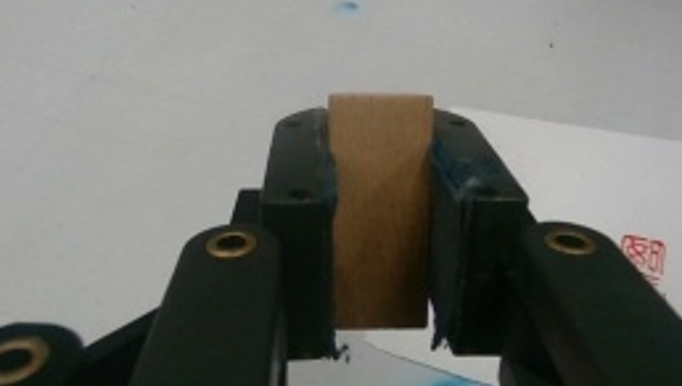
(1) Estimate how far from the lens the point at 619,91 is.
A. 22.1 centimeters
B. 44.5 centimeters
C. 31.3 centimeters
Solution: A
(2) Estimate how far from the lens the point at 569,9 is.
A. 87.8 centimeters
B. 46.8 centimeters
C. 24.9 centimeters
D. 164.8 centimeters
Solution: C
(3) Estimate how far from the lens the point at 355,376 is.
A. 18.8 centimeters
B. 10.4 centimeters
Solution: A
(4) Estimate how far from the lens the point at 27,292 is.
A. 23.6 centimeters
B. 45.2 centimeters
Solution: A
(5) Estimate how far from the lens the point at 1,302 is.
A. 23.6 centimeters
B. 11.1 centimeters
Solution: A
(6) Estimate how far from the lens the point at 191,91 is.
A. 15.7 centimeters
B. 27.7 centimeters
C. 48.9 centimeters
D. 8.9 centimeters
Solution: B
